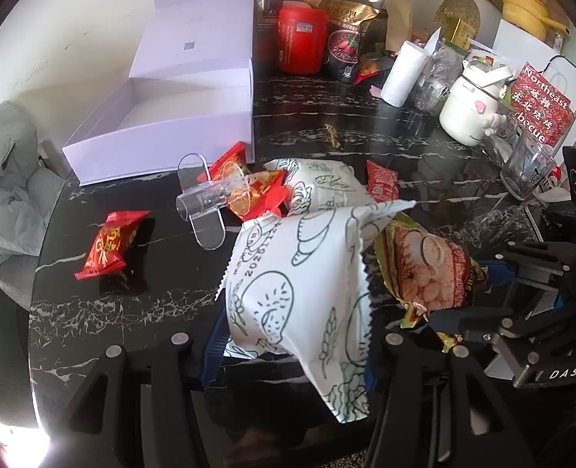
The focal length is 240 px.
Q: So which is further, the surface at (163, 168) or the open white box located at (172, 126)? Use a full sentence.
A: Between the surface at (163, 168) and the open white box located at (172, 126), the object deeper in the scene is the surface at (163, 168).
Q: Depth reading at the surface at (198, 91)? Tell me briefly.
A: The depth of the surface at (198, 91) is 331 mm.
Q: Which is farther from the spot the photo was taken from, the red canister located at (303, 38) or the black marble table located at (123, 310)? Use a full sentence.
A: Between the red canister located at (303, 38) and the black marble table located at (123, 310), the more distant from the lens is the red canister.
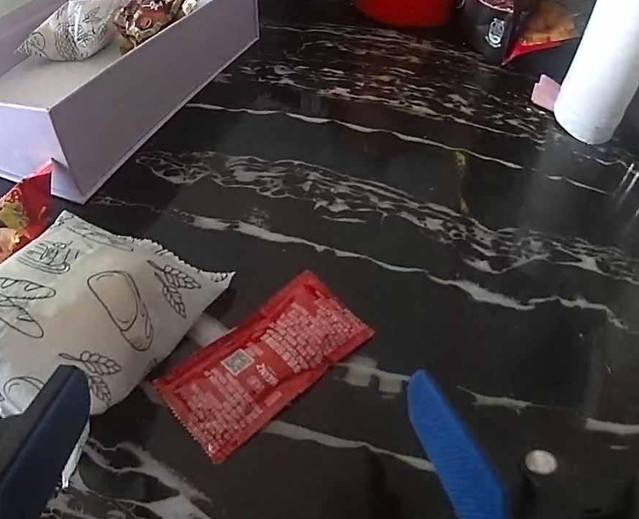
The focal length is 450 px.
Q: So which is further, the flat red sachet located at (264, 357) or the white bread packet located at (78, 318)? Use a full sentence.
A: Between the flat red sachet located at (264, 357) and the white bread packet located at (78, 318), the object deeper in the scene is the flat red sachet.
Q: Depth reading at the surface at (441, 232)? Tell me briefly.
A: The depth of the surface at (441, 232) is 210 mm.
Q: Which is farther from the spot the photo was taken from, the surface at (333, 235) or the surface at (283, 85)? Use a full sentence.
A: Between the surface at (333, 235) and the surface at (283, 85), the more distant from the lens is the surface at (283, 85).
